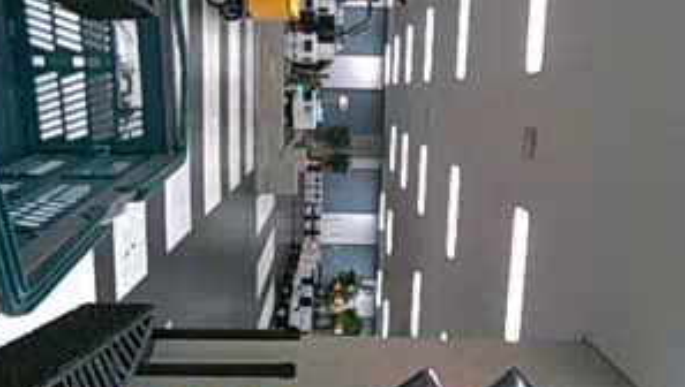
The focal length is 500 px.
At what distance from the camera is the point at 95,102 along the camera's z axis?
477 mm

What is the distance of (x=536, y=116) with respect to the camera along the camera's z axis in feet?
13.235

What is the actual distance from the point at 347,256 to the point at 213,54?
993.2 centimetres

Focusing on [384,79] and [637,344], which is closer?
[637,344]

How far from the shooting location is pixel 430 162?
8.354 meters

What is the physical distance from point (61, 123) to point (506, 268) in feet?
15.253

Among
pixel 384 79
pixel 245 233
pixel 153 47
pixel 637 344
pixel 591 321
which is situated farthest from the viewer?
pixel 384 79

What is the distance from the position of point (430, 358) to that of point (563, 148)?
5.783 ft

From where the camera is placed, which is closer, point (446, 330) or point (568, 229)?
point (568, 229)

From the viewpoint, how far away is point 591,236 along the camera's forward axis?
3.177 meters

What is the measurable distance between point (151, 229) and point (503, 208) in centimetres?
322.3

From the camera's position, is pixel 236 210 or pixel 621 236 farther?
pixel 236 210

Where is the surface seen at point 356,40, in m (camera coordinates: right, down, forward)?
(0.364, -4.026, 12.862)

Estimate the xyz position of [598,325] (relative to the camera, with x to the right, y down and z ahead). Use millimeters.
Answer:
(1571, 811, 3103)

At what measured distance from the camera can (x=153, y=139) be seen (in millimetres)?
489

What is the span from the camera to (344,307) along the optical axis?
11.090 meters

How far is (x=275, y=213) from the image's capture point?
9031mm

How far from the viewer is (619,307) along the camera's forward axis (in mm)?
2879

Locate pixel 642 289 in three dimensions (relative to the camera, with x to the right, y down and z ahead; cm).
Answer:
(158.3, 50.4, 265.5)

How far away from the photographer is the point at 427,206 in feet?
27.401

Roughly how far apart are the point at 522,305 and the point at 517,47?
2.275m

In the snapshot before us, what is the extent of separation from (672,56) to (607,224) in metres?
1.049

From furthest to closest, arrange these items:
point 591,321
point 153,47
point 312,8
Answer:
point 312,8, point 591,321, point 153,47
